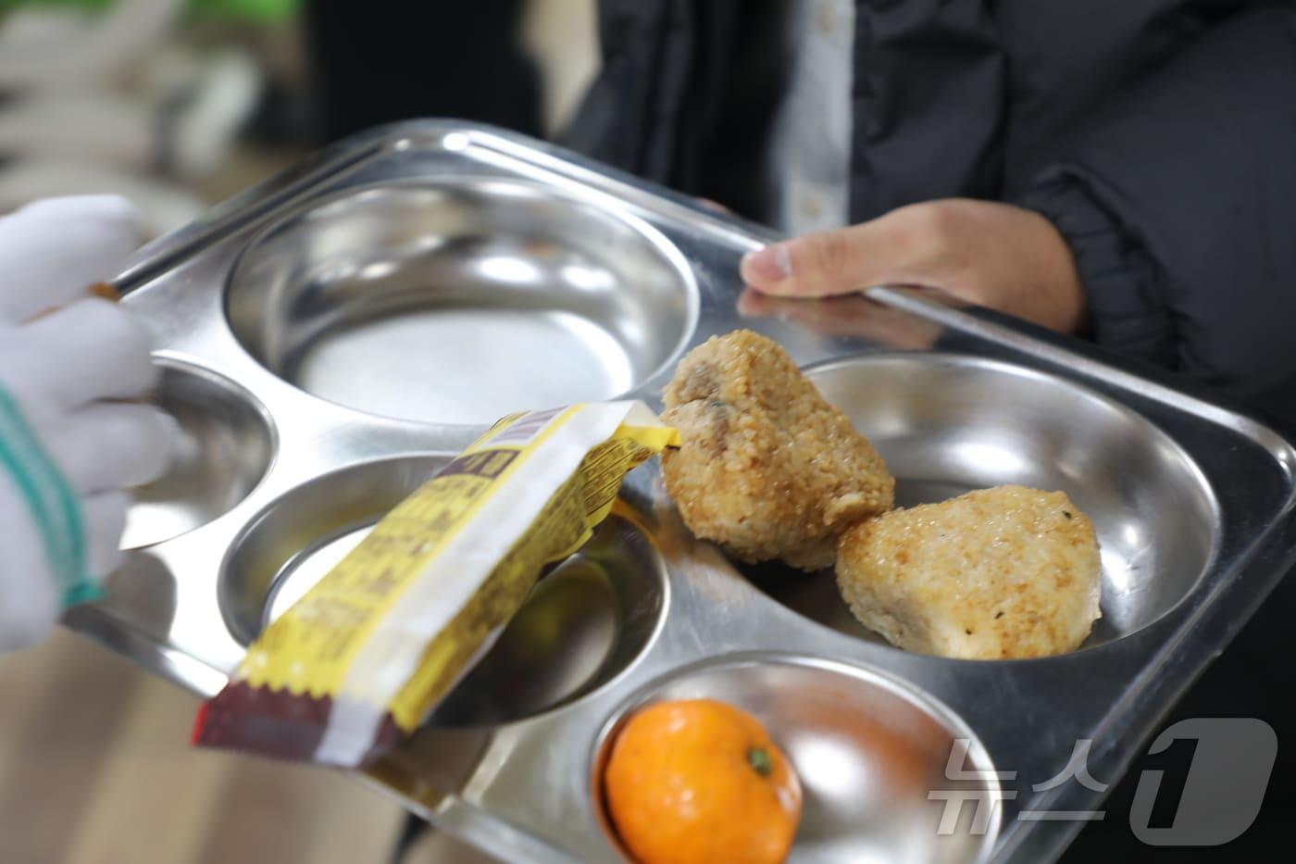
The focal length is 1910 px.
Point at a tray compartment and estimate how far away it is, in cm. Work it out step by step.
Pixel: (460, 298)
Endpoints: (227, 298), (693, 303)
Apparent span = √((693 − 227)² + (303 − 298)²) = 466 px
Physical span ≈ 15.2 cm
Distance from the camera = focal length × physical span ÷ apparent span = 1910 × 15.2 ÷ 466 = 62.3 cm
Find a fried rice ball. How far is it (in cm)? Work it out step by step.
Pixel: (978, 575)
Endpoints: (838, 578), (1099, 572)
Apparent span = √((1099 − 838)² + (578 − 572)²) = 261 px
Physical span ≈ 6.7 cm
Distance from the camera = focal length × physical span ÷ apparent span = 1910 × 6.7 ÷ 261 = 49.0 cm
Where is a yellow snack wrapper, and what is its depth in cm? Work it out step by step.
Pixel: (430, 589)
Endpoints: (240, 749), (641, 402)
Apparent span = √((641 − 240)² + (749 − 402)²) = 530 px
Physical span ≈ 12.1 cm
Distance from the camera = focal length × physical span ÷ apparent span = 1910 × 12.1 ÷ 530 = 43.6 cm
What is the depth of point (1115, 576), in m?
0.529
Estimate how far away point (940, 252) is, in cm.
59.4
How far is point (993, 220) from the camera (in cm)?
60.8
